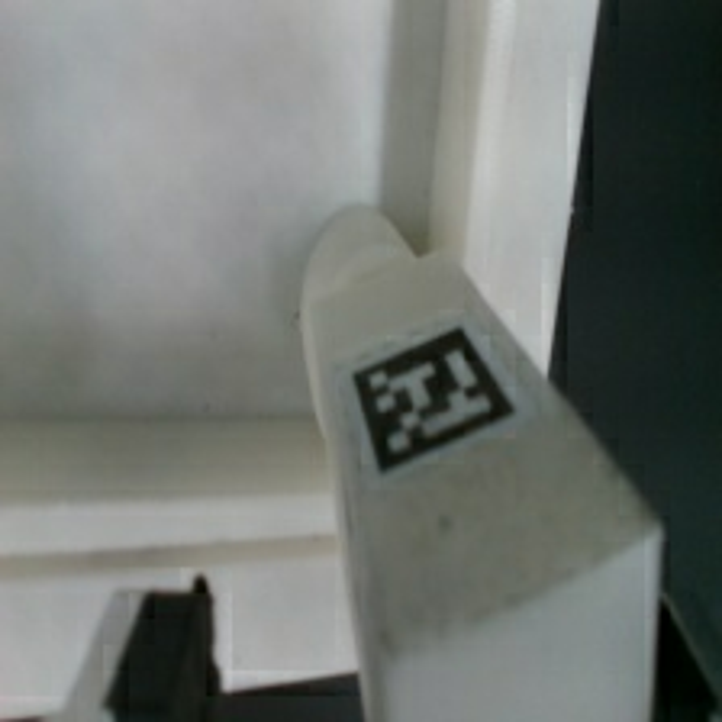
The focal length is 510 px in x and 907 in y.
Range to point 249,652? The distance from the camera to point 249,652 comes out to 12.9 cm.
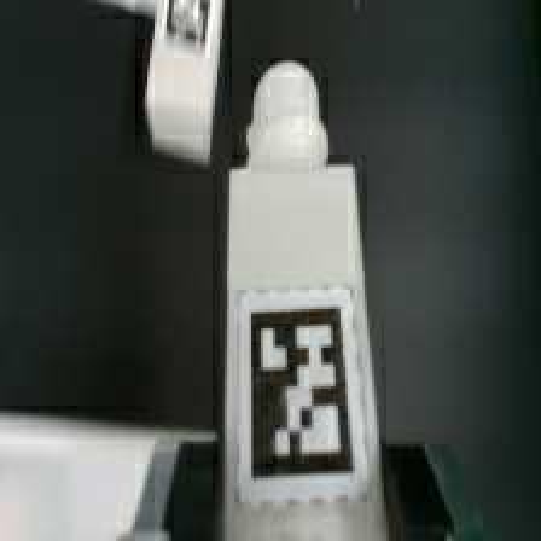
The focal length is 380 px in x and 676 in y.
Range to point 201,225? The distance from the camera to point 201,225 comes out to 21.0 cm.
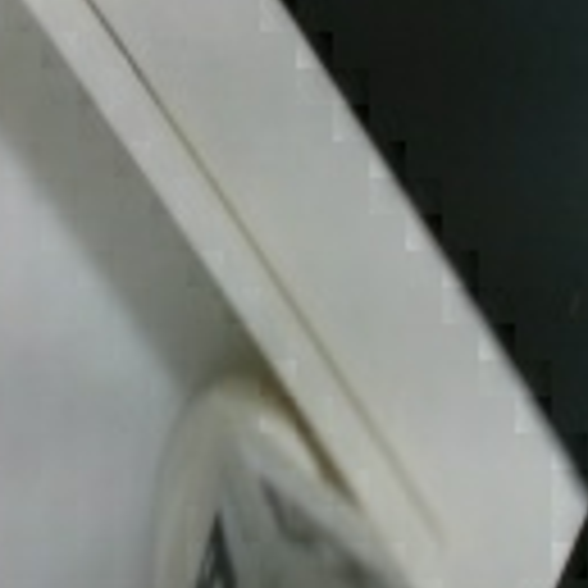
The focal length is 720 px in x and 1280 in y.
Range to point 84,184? The distance from the camera to point 84,184 comes out to 14.4 cm.
